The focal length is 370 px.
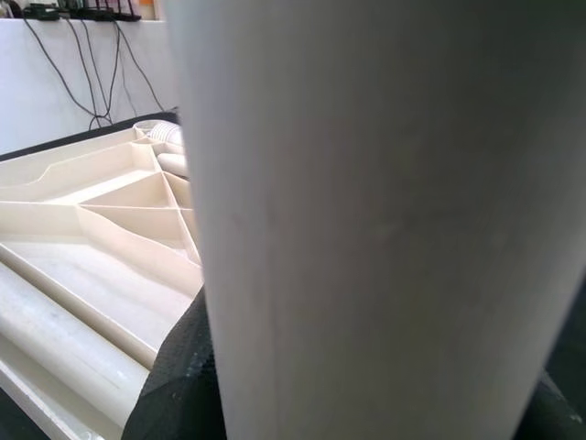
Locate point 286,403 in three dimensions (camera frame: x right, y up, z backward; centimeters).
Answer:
(-0.1, -3.4, -6.6)

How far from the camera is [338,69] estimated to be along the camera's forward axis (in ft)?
0.157

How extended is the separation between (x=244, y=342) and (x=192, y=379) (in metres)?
0.011

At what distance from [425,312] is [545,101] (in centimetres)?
3.3

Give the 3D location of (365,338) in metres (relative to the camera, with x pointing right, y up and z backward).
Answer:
(0.012, -0.020, -0.059)

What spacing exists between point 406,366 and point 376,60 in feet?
0.154

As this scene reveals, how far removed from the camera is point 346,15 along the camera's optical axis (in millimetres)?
45

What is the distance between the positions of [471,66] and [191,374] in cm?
6.4

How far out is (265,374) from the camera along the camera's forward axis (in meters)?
0.065

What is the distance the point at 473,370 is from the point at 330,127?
4.6 centimetres

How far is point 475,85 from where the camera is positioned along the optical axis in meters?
0.047

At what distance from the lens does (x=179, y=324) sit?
0.073 meters

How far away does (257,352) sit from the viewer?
0.209ft

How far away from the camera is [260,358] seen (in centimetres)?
6.4

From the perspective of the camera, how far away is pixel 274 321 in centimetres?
6.0

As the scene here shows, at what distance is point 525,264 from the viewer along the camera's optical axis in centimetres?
5.5

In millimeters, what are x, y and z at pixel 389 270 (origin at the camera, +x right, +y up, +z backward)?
(14, -8, -54)
